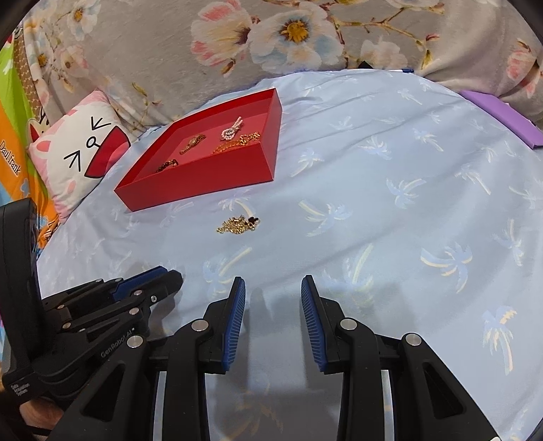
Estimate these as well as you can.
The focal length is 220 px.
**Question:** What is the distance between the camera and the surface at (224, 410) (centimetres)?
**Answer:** 9.8 cm

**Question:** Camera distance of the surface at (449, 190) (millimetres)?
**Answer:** 159 mm

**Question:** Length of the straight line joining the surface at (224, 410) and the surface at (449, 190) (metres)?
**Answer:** 0.259 m

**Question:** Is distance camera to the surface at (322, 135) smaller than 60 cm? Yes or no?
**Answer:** Yes

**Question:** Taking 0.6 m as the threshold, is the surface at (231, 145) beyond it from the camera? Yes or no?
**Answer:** No

